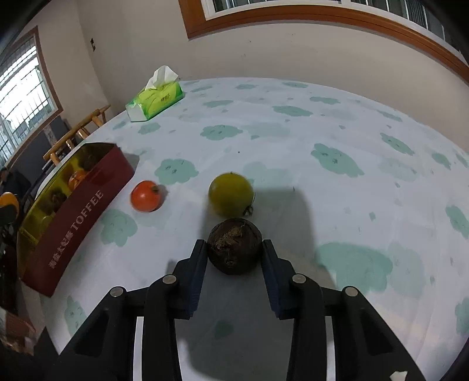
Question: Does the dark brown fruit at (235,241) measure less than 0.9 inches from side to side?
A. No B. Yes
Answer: A. No

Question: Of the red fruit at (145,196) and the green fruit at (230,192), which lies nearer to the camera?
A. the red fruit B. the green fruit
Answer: B. the green fruit

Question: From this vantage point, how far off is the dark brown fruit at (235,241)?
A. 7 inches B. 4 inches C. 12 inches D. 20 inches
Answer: B. 4 inches

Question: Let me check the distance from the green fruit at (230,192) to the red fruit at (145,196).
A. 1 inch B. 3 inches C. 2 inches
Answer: B. 3 inches

